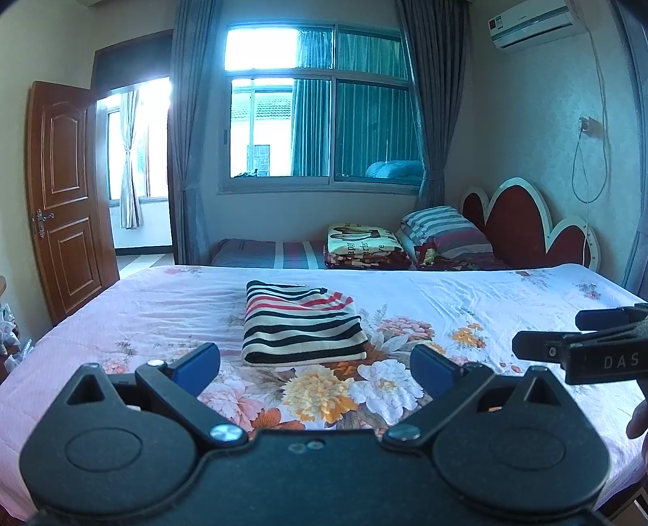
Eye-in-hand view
Pixel 66,246 has a depth from the camera of 1.6 m.
The camera is separated from the folded striped garment @ 302,324 by 0.5 m.
The depth at pixel 162,64 is 1.6 m.
The image puts pixel 364,96 at a depth of 2.1 m.
distance from pixel 225,163 to the folded striped garment @ 302,324 is roughly 1.9 m
A string stretched from pixel 435,73 to pixel 364,96 would measure 0.6 m.
Comparing pixel 360,329 and pixel 332,395, the smaller distance from the camera belongs to pixel 332,395.
